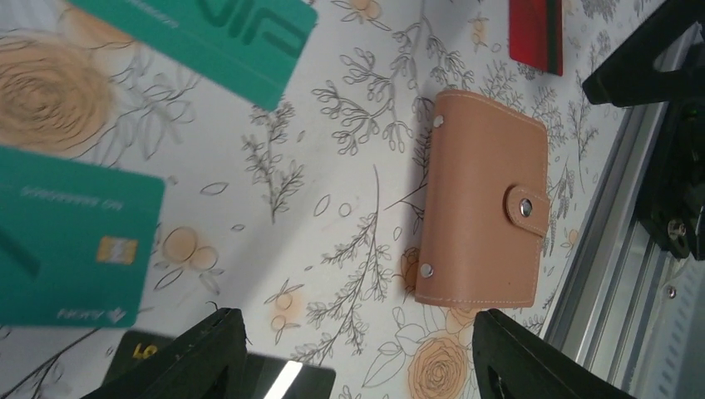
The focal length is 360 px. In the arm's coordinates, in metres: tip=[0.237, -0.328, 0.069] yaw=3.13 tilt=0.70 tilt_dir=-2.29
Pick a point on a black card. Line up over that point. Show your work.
Black card: at (140, 344)
Where the gripper would land: (289, 291)
Gap right in the picture ≈ -0.054 m
Gap up in the picture ≈ -0.014 m
Picture right, in the arm's axes = (cos(yaw), sin(yaw)) = (cos(3.13), sin(3.13)) = (-1.000, 0.012)
Picture up, in the arm's axes = (-sin(yaw), cos(yaw)) = (-0.012, -1.000)
Move = gap right × picture right + gap up × picture up = -0.054 × (-1.000, 0.012) + (-0.014) × (-0.012, -1.000) = (0.054, 0.013) m
Goal = tip + move = (0.237, -0.328) + (0.054, 0.013) = (0.291, -0.315) m
Length of the move = √(0.054² + 0.013²) = 0.056 m
Lined up before moving (within 0.02 m)? 0.056 ≥ 0.02, so no
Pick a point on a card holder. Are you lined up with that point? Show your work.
Card holder: at (488, 204)
Where the gripper would land: (289, 291)
Gap right in the picture ≈ 0.095 m
Gap up in the picture ≈ 0.037 m
Picture right, in the arm's axes = (cos(yaw), sin(yaw)) = (cos(3.13), sin(3.13)) = (-1.000, 0.012)
Picture up, in the arm's axes = (-sin(yaw), cos(yaw)) = (-0.012, -1.000)
Move = gap right × picture right + gap up × picture up = 0.095 × (-1.000, 0.012) + 0.037 × (-0.012, -1.000) = (-0.095, -0.036) m
Goal = tip + move = (0.237, -0.328) + (-0.095, -0.036) = (0.142, -0.364) m
Length of the move = √((-0.095)² + (-0.036)²) = 0.102 m
Lined up (within 0.02 m)? 0.102 ≥ 0.02, so no
